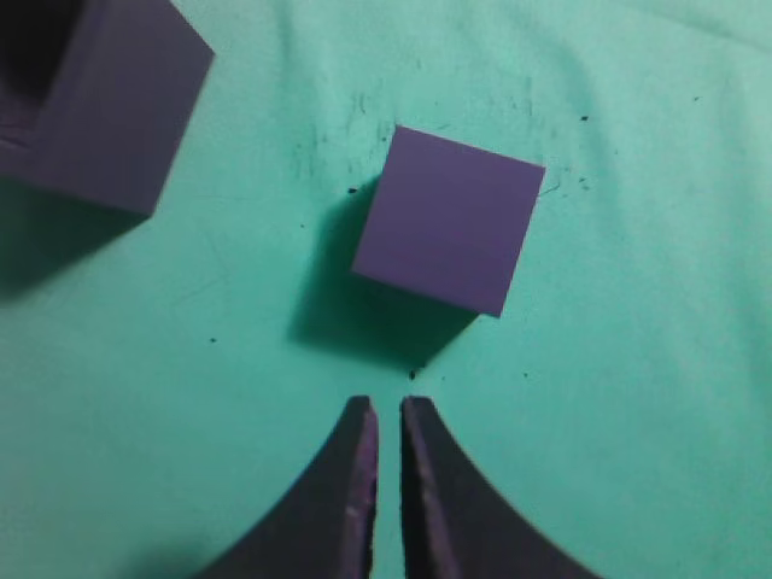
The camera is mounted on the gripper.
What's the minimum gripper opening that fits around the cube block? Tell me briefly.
About 55 millimetres across.
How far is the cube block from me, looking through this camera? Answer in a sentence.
I'd estimate 211 millimetres.
